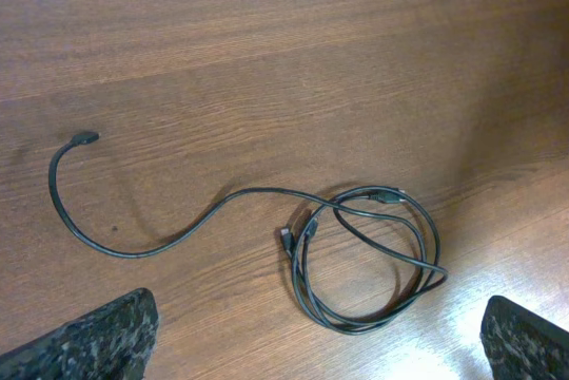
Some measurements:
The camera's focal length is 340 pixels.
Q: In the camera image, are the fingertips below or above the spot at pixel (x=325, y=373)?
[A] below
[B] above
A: [B]
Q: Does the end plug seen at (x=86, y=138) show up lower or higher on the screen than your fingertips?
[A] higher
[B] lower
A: [A]
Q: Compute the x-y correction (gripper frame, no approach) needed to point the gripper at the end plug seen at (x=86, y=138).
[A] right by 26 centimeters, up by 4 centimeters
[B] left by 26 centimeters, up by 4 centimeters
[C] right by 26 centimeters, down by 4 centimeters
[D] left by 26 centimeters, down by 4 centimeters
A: [D]
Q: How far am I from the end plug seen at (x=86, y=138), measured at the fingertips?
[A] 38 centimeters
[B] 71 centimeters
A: [A]
